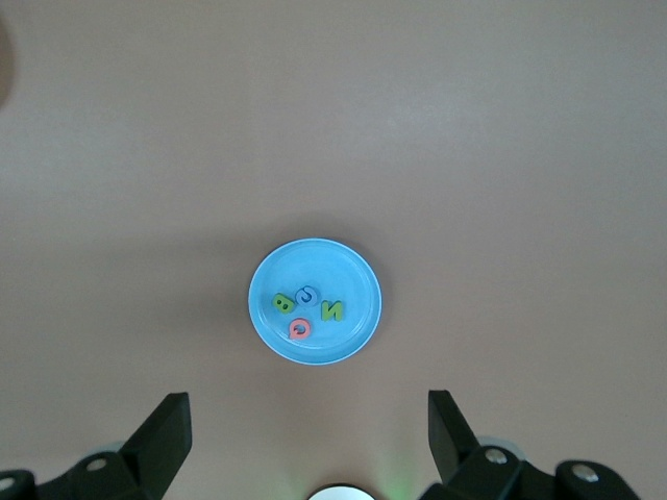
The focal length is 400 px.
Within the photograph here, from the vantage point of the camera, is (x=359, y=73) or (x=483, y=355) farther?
(x=483, y=355)

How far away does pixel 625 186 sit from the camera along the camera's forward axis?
0.574 metres

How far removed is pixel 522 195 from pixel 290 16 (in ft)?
1.348

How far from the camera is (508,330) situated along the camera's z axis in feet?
2.043

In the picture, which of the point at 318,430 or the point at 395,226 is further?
the point at 318,430

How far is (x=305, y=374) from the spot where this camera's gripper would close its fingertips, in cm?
50.5

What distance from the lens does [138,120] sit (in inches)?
22.72

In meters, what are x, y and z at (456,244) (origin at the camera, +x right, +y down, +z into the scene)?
(0.180, -0.011, 0.598)

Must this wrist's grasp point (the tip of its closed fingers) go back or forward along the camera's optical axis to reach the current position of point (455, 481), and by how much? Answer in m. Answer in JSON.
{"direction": "back", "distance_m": 0.068}

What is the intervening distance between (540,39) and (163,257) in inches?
24.49

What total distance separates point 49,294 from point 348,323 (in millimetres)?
476

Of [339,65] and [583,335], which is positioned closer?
[339,65]

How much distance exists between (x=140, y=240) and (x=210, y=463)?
1.301 feet

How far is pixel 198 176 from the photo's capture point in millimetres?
590

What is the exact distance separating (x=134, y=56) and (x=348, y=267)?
425 mm

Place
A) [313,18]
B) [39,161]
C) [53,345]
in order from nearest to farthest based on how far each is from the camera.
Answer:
[313,18], [39,161], [53,345]

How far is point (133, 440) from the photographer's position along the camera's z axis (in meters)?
0.116

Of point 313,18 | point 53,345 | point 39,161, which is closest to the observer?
point 313,18

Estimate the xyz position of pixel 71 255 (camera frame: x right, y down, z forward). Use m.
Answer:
(-0.410, 0.006, 0.620)

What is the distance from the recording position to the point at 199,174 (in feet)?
1.935

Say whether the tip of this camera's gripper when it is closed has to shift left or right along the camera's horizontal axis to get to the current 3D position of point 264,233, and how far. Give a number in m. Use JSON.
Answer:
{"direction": "left", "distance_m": 0.096}

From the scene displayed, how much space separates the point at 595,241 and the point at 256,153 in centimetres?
51.4

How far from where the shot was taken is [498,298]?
0.613 m

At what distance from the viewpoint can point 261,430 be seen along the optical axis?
0.671 m

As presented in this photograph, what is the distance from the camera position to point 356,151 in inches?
22.69

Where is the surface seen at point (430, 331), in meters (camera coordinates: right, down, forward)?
(0.148, 0.125, 0.627)

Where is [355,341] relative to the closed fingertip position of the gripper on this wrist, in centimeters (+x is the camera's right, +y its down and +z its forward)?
(4.2, 7.7, 45.3)
